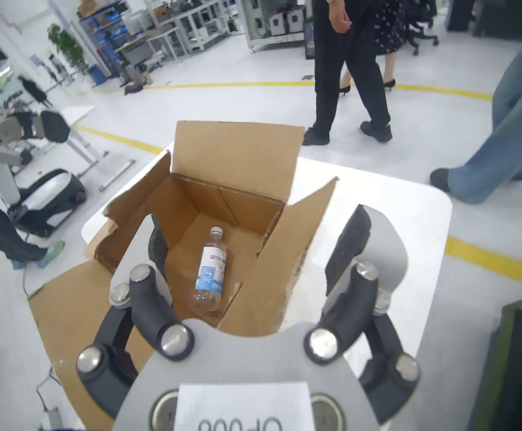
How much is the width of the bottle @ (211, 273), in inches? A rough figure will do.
2 inches
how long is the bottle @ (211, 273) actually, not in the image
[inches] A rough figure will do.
7 inches
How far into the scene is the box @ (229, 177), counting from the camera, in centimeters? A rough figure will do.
37 centimeters
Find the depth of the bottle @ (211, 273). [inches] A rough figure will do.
16 inches
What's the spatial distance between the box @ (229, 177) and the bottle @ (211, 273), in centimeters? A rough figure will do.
20 centimeters
